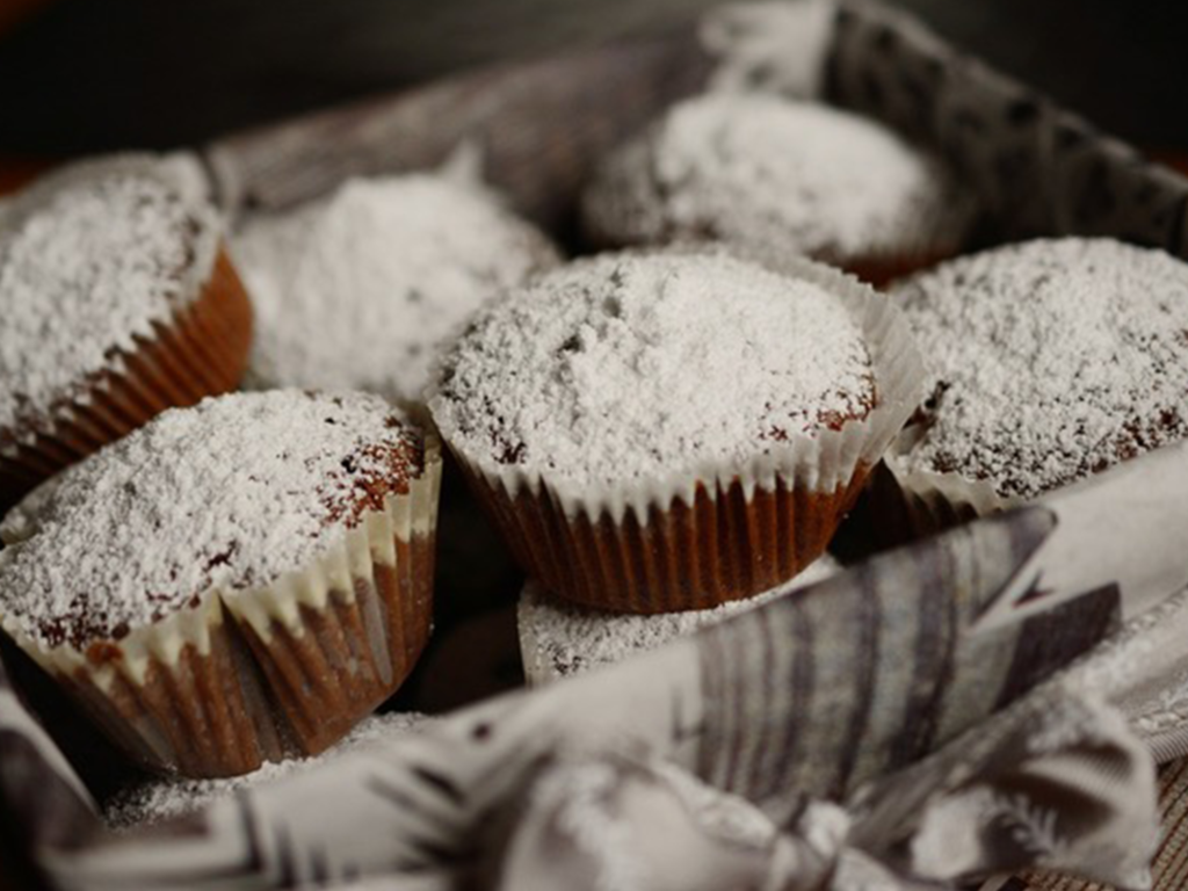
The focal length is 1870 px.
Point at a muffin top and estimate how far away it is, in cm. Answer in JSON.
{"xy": [651, 369], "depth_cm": 27.1}
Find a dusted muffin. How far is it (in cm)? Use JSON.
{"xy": [675, 424], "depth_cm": 26.7}
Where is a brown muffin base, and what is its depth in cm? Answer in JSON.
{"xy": [671, 544], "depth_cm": 27.3}
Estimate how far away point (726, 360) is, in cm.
27.2
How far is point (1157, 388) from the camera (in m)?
0.276
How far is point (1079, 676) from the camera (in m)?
0.247
